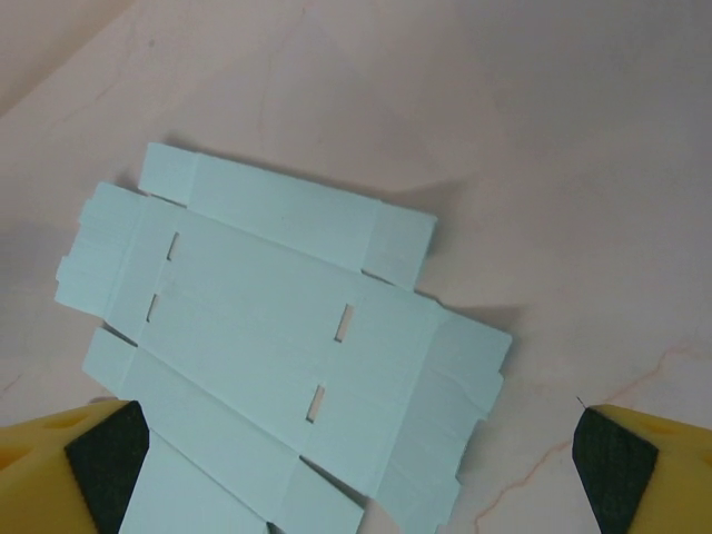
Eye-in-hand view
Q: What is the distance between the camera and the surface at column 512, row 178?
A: around 19.8 cm
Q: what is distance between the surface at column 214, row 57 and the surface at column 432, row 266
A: around 22.4 cm
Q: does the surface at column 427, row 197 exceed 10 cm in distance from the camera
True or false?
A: true
